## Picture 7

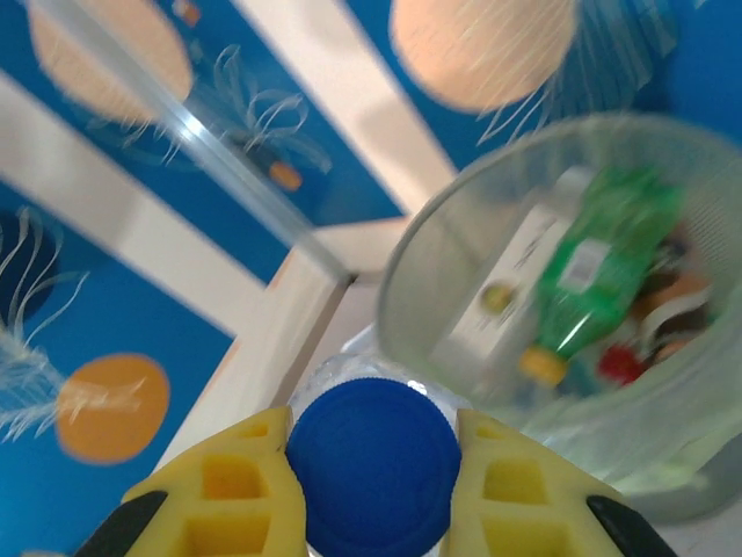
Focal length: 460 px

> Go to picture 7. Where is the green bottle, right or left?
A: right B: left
A
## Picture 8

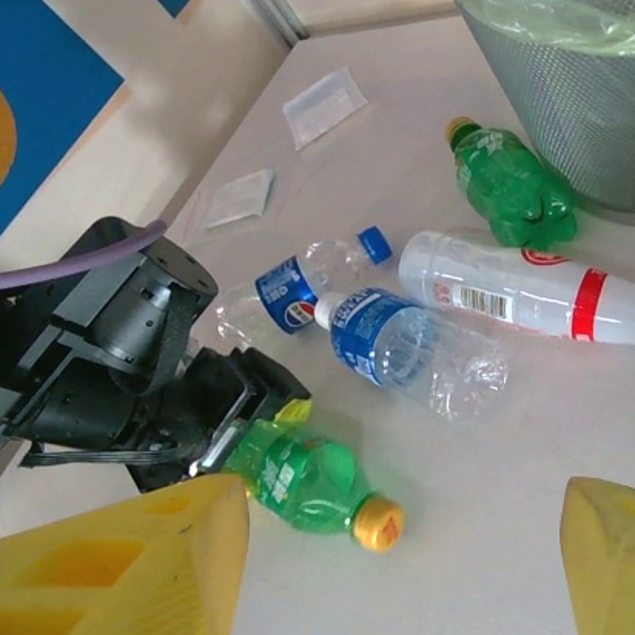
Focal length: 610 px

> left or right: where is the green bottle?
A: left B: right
B
